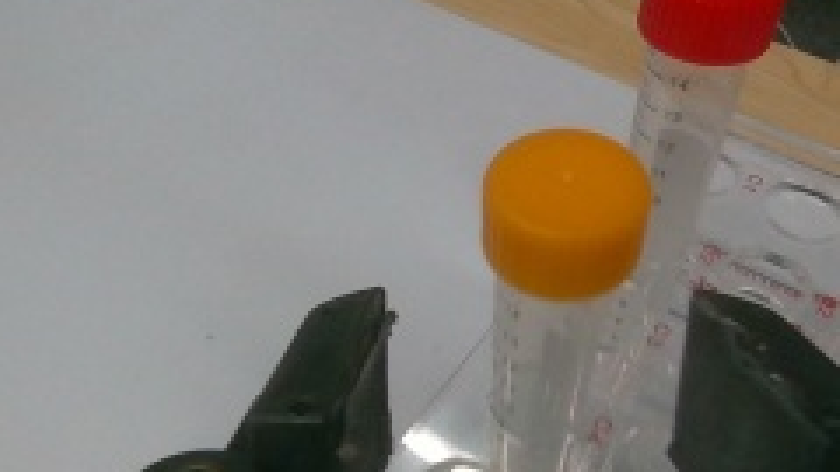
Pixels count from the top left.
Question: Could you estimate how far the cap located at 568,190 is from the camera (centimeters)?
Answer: 9.1

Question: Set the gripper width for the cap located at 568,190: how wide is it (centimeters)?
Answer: 1.9

